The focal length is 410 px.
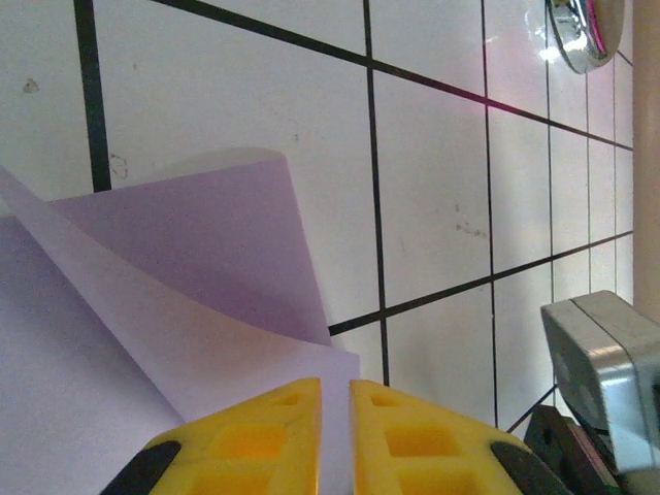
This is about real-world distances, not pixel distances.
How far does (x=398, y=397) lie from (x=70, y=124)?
92mm

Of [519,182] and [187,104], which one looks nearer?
[187,104]

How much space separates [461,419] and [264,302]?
0.072 m

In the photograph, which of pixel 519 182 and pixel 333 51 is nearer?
pixel 333 51

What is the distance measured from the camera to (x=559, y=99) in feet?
1.027

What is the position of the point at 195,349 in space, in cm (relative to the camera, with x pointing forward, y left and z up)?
(11.2, 3.7, -2.7)

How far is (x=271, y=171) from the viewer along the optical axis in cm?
12.8

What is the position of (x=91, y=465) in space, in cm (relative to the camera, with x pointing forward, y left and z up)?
(9.4, 5.5, -5.0)

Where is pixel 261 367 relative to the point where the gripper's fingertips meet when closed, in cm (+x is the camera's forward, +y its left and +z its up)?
(3.3, 2.2, -0.3)

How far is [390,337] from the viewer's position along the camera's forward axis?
0.171 metres

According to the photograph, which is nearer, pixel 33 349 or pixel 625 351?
pixel 33 349

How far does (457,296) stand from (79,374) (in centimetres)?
16.9

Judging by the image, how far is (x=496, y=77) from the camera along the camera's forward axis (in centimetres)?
23.6

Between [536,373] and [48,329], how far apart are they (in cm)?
29.6

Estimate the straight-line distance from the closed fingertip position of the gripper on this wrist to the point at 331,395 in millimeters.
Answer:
59

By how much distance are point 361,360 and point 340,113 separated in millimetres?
94

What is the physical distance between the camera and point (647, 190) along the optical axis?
1.725 feet

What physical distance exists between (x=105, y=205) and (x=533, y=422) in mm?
186

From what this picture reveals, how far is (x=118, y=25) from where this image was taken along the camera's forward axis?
0.097 metres

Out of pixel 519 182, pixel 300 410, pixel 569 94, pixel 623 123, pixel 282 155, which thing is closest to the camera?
pixel 300 410

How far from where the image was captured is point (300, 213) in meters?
0.137

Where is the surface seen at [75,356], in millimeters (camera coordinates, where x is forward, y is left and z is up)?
(92, 57, -24)

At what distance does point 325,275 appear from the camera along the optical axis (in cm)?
14.5

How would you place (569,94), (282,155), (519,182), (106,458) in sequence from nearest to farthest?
(106,458) → (282,155) → (519,182) → (569,94)

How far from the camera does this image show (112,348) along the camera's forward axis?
9.7 centimetres

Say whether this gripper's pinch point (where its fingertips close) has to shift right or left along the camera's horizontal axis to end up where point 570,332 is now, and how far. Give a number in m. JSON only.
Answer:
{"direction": "right", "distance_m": 0.073}

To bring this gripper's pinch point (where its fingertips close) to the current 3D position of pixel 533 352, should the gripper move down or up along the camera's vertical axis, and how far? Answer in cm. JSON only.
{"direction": "down", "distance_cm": 3.7}
